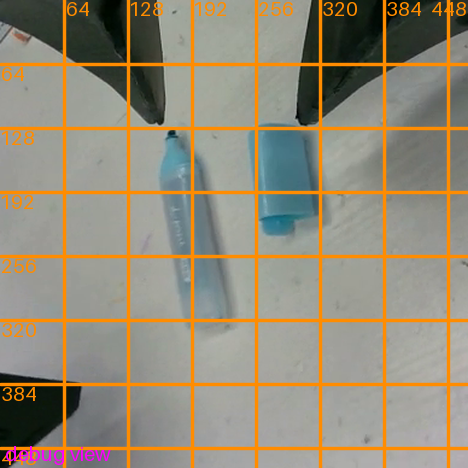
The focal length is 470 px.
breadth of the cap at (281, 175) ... 25 mm
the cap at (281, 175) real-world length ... 47 mm
